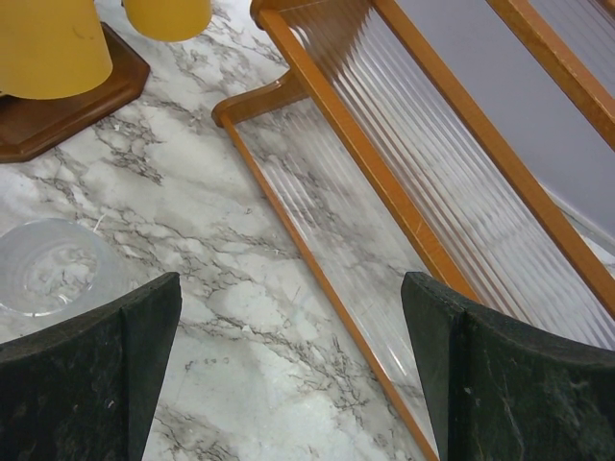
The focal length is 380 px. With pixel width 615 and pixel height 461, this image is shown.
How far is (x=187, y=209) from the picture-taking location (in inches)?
16.77

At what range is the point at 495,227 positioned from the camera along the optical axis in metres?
0.50

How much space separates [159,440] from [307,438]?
139 mm

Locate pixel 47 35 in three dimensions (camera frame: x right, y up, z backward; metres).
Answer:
(-0.163, 0.123, -0.233)

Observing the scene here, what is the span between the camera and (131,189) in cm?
42.0

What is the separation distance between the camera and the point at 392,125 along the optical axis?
20.41 inches

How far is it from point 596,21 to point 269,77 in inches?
14.43

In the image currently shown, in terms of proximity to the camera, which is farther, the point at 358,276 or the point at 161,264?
the point at 358,276

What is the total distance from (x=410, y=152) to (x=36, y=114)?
0.45 meters

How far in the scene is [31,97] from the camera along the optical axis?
25.4cm

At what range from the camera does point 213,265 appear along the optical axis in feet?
1.35

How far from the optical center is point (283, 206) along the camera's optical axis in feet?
1.49

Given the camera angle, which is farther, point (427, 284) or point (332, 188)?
point (332, 188)

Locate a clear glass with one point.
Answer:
(48, 264)

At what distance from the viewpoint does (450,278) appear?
28.6 cm

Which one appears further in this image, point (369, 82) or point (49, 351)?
point (369, 82)

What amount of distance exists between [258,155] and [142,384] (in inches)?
15.17

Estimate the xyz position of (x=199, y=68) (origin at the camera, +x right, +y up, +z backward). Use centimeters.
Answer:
(-14.5, 21.6, -49.7)
